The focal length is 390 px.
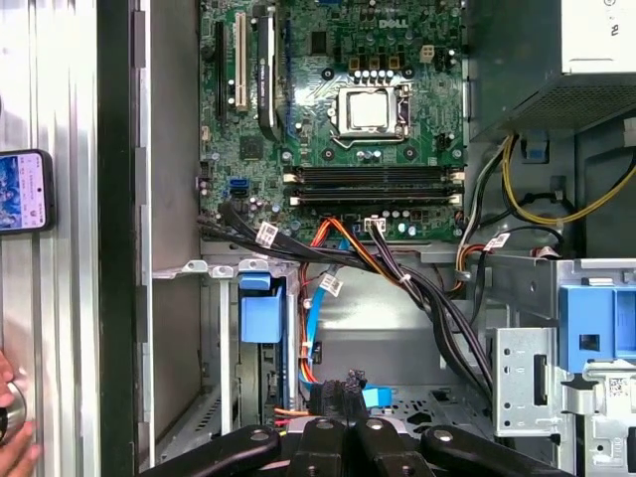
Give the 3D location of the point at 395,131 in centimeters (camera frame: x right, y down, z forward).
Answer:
(7.0, -10.1, 35.8)

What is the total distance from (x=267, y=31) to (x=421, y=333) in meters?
0.295

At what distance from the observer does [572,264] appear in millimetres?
216

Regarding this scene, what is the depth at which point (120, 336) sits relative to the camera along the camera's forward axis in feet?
0.689

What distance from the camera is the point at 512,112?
288mm

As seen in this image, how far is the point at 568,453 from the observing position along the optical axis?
0.721 ft

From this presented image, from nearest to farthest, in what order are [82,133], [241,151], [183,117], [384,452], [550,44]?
1. [384,452]
2. [550,44]
3. [183,117]
4. [241,151]
5. [82,133]

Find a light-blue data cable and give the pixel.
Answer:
(309, 327)

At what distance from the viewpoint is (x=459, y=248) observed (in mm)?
348

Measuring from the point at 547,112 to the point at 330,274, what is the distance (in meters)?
0.204

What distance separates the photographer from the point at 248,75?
360mm

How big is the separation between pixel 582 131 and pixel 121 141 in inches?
14.13

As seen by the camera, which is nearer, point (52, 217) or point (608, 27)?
point (608, 27)

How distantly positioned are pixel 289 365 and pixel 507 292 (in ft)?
0.525

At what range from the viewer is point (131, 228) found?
210mm

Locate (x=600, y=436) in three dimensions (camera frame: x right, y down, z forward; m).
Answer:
(0.157, 0.107, 0.216)

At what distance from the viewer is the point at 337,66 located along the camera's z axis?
0.363 m

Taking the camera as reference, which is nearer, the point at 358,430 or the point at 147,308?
the point at 358,430
